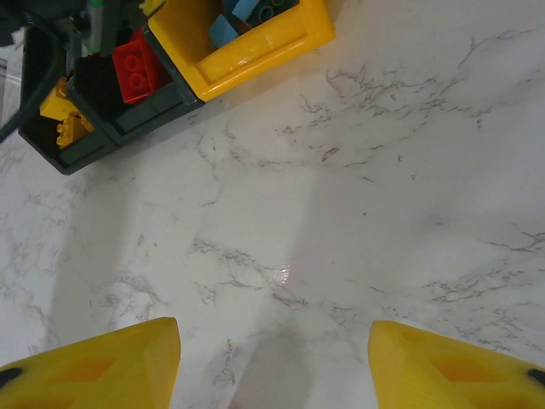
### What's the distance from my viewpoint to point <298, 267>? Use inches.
about 9.5in

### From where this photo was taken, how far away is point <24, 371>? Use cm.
about 6.3cm

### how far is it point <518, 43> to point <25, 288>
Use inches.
about 25.1in

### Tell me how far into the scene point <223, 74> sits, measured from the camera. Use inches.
about 10.1in

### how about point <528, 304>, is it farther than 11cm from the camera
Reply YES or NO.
YES

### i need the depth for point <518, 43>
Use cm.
about 18.1cm

